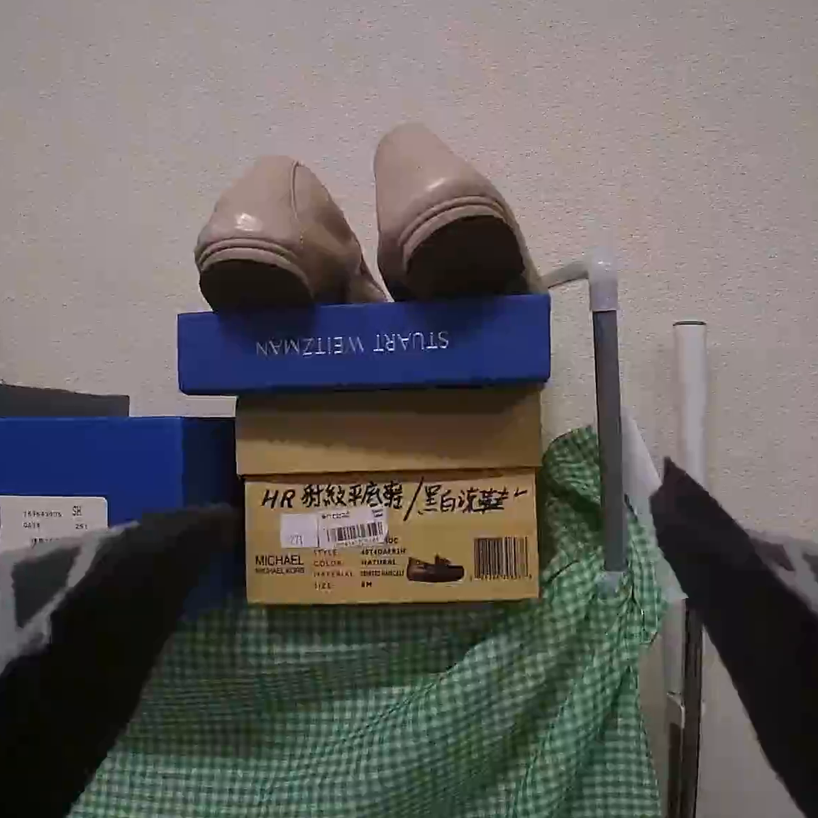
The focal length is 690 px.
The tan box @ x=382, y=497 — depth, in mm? Looking through the camera, the tan box @ x=382, y=497 is about 324 millimeters away.
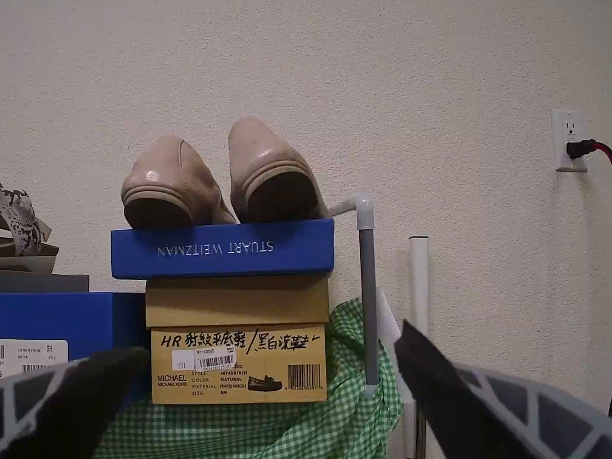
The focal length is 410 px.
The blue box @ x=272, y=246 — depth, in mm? Looking through the camera, the blue box @ x=272, y=246 is about 292 millimeters away.
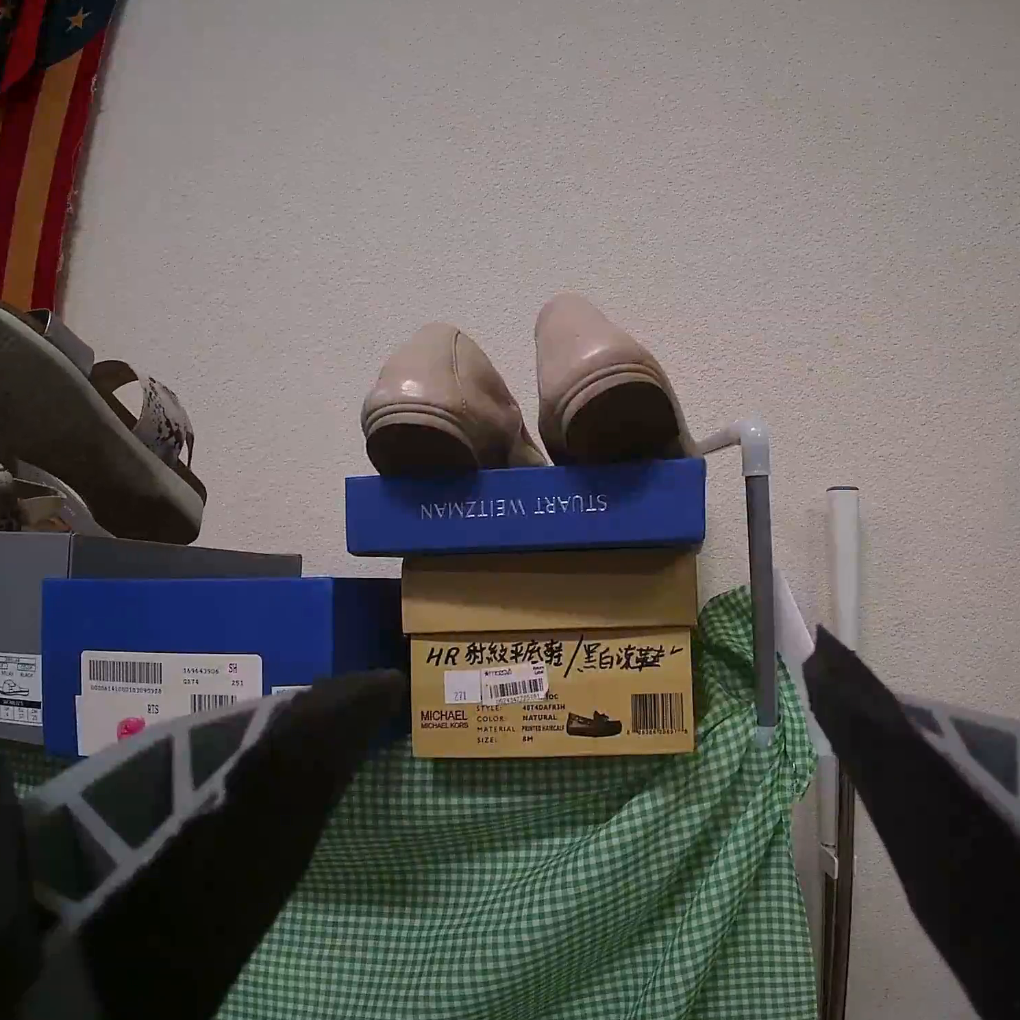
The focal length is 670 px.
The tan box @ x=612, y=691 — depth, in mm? Looking through the camera, the tan box @ x=612, y=691 is about 324 millimeters away.
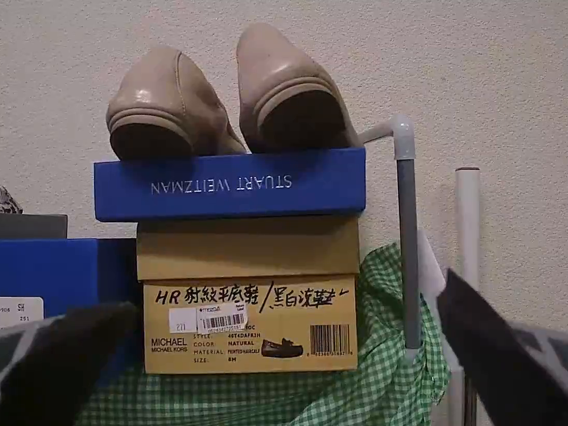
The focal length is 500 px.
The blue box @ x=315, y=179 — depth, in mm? Looking through the camera, the blue box @ x=315, y=179 is about 290 millimeters away.
